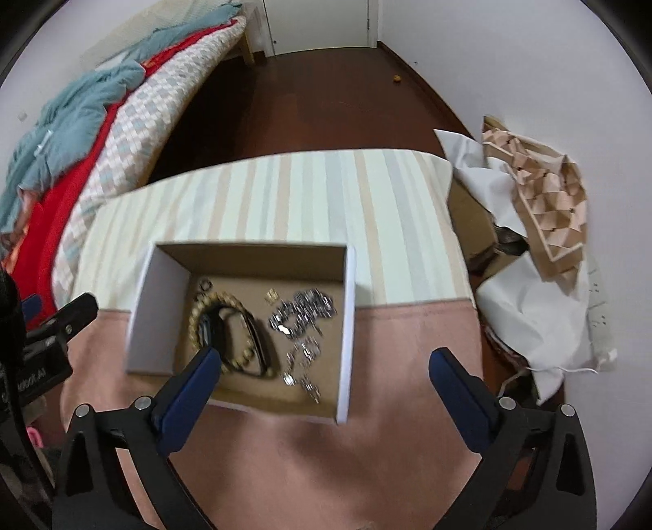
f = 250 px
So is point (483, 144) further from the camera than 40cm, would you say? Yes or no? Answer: Yes.
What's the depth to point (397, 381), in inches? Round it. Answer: 8in.
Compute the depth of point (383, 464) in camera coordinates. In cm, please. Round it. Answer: 18cm.
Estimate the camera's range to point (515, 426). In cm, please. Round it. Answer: 5cm.
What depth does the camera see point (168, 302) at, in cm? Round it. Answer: 22cm.
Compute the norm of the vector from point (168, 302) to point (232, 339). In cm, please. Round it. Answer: 8cm.
